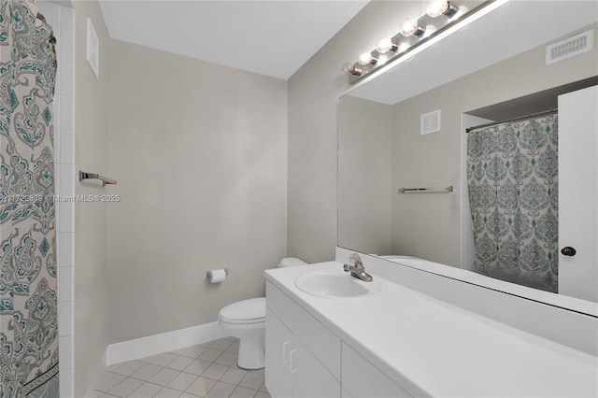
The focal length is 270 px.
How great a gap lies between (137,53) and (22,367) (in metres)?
2.10

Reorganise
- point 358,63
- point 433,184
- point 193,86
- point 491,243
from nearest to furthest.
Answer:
point 491,243 < point 433,184 < point 358,63 < point 193,86

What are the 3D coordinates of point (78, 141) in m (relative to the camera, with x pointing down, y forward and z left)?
(-0.27, 1.28, 1.05)

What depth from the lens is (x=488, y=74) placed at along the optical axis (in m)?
1.01

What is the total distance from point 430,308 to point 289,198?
168cm

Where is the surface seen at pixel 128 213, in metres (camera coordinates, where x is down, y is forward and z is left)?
(0.11, 2.02, 1.28)

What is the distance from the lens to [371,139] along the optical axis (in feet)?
5.16

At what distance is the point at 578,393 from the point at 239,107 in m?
2.47

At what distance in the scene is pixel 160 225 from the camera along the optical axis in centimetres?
212

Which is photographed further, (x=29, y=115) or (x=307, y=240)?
(x=307, y=240)

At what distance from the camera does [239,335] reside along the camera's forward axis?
1.86 metres

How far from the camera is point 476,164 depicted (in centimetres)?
106

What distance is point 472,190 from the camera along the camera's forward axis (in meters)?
1.08

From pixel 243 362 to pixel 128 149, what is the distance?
177 cm

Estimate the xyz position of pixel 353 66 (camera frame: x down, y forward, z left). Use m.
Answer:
(-0.83, 1.68, -0.34)

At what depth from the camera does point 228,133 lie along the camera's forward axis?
2352 mm

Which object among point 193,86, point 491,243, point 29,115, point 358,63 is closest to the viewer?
point 29,115

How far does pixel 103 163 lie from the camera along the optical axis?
182 cm

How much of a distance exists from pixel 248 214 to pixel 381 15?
1.76 meters

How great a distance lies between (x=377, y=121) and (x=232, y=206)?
143cm

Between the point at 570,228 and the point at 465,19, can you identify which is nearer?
the point at 570,228

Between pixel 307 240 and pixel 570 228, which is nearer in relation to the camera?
pixel 570 228

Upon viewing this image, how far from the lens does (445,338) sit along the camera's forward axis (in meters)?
0.82
